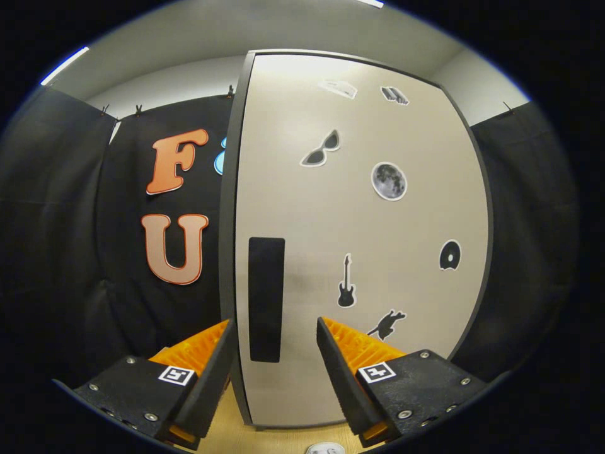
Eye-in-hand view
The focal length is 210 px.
[request] From where this photo was taken, how far away is the surface at (174, 246) in inches? Digits only.
[reply] 24.7
[request] What's the depth to the surface at (103, 171) in inches? Digits only.
[reply] 23.3
[request] What is the depth value of the surface at (127, 183) in inches? Digits only.
[reply] 24.2
[request] Give an estimate of the distance between the surface at (144, 311) and the surface at (134, 207). Measure in inches. Digits only.
[reply] 19.1
